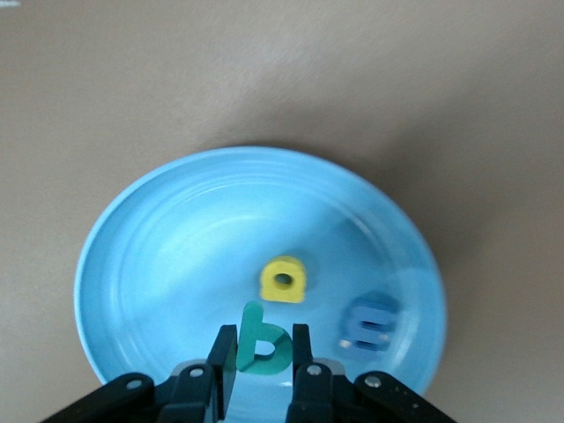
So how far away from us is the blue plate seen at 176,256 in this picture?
It's about 19.2 centimetres away.
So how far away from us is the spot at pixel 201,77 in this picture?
It's about 17.2 centimetres away.
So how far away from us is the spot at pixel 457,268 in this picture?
It's about 19.2 centimetres away.
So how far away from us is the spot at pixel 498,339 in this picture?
It's about 20.4 centimetres away.
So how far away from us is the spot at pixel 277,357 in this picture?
It's about 14.6 centimetres away.
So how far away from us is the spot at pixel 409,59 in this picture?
It's about 16.3 centimetres away.
